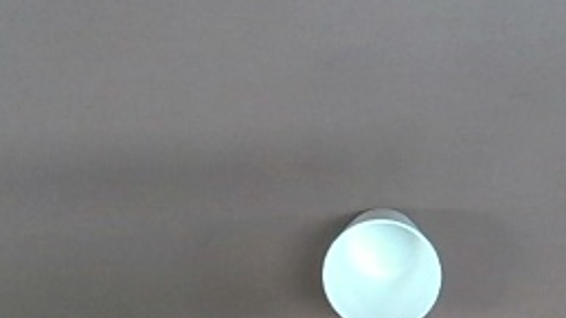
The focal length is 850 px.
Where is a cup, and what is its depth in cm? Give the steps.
Position in the image: (382, 273)
Edges: (340, 234), (422, 316)
Size in pixels = √((422 - 340)² + (316 - 234)²) = 116 px
Actual size ≈ 7.7 cm
Depth = focal length · actual size / size in pixels = 850 · 7.7 / 116 = 56.4 cm
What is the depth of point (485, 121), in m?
0.610
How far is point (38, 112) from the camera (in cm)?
60.8
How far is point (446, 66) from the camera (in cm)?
60.2
